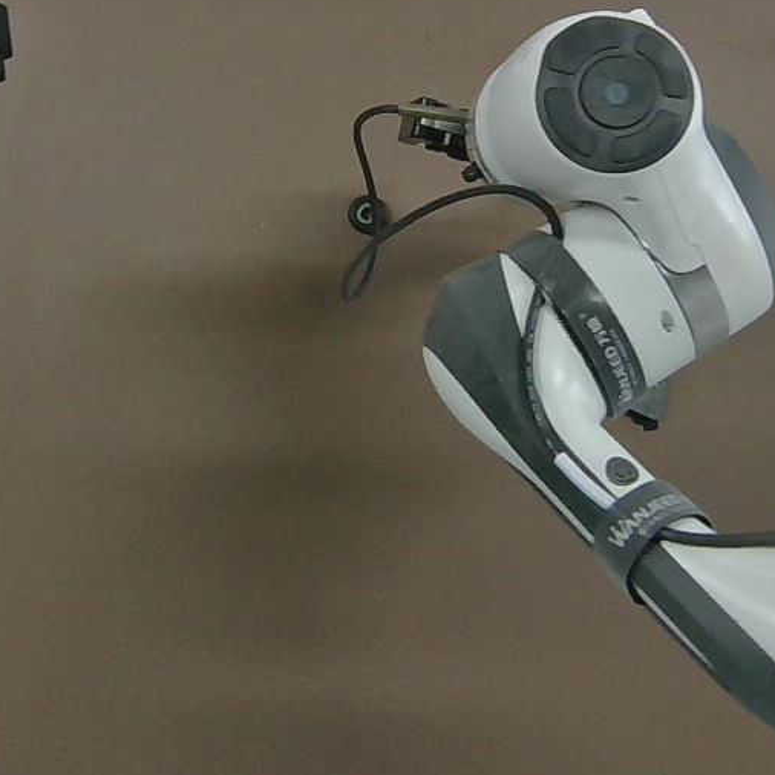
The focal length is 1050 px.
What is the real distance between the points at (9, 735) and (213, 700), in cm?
16.0
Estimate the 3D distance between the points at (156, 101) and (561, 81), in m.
0.525
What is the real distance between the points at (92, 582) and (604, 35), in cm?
63.4
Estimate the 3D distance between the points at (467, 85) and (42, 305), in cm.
40.0
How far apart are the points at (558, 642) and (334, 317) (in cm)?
31.7
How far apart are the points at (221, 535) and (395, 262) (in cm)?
26.3
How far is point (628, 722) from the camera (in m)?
0.827
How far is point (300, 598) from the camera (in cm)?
84.5
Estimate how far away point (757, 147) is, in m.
0.893
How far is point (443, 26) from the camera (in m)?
0.902
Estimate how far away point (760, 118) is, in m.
0.895
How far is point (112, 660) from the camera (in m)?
0.827
